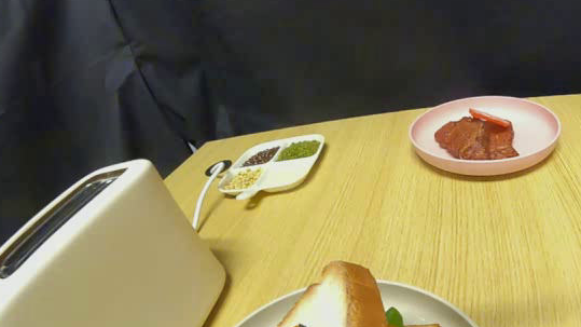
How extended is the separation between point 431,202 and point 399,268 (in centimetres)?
10.9

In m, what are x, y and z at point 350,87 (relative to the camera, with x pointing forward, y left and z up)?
(0.776, -0.132, 0.198)

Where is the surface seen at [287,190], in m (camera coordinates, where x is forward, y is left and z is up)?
(0.487, 0.005, -0.042)

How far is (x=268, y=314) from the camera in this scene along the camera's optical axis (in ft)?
0.80

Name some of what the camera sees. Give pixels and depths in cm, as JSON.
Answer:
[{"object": "pink plate", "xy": [485, 134], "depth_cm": 39.0}, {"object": "white toaster", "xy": [97, 281], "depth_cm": 20.2}]

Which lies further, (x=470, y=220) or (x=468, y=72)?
(x=468, y=72)

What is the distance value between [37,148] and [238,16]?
0.66 metres

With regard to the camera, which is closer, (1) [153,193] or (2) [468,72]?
(1) [153,193]

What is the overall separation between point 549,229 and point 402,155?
248 mm

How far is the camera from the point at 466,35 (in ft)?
1.88

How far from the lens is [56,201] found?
11.32 inches

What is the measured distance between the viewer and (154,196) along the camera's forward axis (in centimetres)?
26.2

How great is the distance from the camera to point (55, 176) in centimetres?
81.8

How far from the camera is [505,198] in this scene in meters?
0.32

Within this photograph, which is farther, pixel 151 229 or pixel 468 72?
pixel 468 72

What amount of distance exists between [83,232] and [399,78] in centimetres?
67.0

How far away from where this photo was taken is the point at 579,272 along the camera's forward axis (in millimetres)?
197

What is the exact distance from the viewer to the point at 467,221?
0.31 metres
